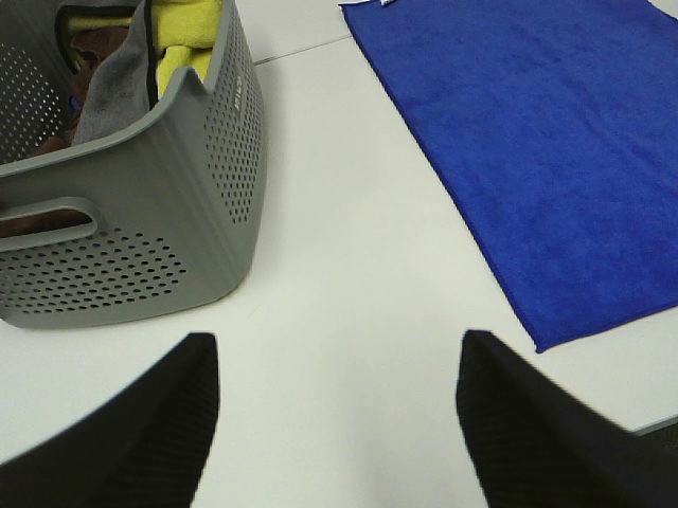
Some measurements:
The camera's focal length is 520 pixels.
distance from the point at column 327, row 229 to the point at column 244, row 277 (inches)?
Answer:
About 3.6 inches apart.
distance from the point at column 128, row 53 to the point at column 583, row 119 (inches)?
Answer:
About 17.7 inches apart.
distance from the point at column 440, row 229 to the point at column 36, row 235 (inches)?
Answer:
About 12.6 inches apart.
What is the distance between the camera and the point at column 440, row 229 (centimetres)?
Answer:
It's about 47.3 centimetres away.
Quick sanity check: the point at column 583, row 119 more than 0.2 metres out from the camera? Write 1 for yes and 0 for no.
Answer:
1
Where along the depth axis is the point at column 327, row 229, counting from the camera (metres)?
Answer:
Depth: 0.499 metres.
